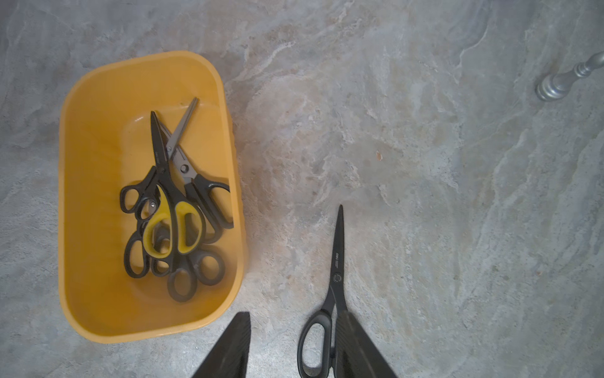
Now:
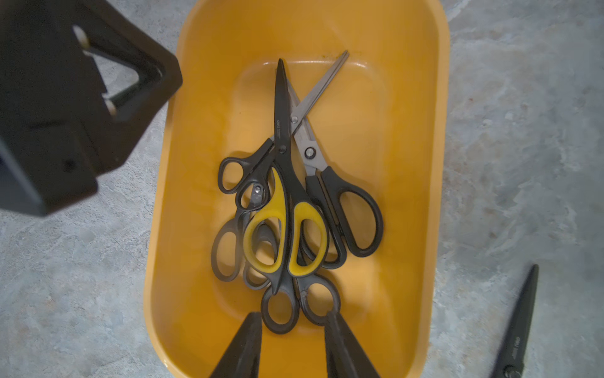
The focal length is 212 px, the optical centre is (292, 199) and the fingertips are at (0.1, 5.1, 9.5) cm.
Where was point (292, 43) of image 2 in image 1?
[159, 99]
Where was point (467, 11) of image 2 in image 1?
[276, 59]
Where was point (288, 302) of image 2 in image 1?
[187, 277]
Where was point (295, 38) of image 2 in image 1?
[160, 96]
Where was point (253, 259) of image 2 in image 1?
[154, 253]
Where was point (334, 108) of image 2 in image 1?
[198, 135]
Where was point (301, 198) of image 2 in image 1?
[180, 200]
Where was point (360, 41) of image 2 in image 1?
[202, 89]
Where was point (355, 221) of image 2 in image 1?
[223, 206]
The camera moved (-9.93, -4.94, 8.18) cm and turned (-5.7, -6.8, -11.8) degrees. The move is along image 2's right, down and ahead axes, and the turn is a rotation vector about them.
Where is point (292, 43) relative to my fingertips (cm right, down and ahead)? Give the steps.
Match in image 1: (159, 99)
Lens distortion: small
Without the rotation = (159, 99) rotated by (5.7, 6.8, 11.8) degrees = (210, 56)
Shift in x = 210 - 292 = -82 px
Pixels from centre = 210 - 292 = -82 px
Depth = (focal length · move right - pixels from centre · move ahead) / shift = (212 · (-9.93) - (-82) · 8.18) / (-82) = (-2105.16 - (-670.76)) / (-82) = -1434.4 / (-82) = 17.5 cm
Right of the camera ≈ 0.0 cm
Down from the camera ≈ -12.0 cm
Offset = (right, down, depth) - fingertips = (0.0, -12.0, 17.5) - (0.1, 5.1, 9.5) = (-0.1, -17.1, 8.0) cm
Between the fingers? no
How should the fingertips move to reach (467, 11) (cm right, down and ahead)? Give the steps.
Match in image 1: (276, 59)
Lens distortion: small
Without the rotation = (276, 59) rotated by (5.7, 6.8, 11.8) degrees = (334, 28)
Shift in x = 334 - 467 = -133 px
Pixels from centre = 334 - 292 = 42 px
Depth = (focal length · move right - pixels from centre · move ahead) / shift = (212 · (-9.93) - 42 · 8.18) / (-133) = (-2105.16 - 343.56) / (-133) = -2448.72 / (-133) = 18.4 cm
Right of the camera ≈ 15.3 cm
Down from the camera ≈ -15.2 cm
Offset = (right, down, depth) - fingertips = (15.3, -15.2, 18.4) - (0.1, 5.1, 9.5) = (15.2, -20.3, 8.9) cm
Between the fingers? no
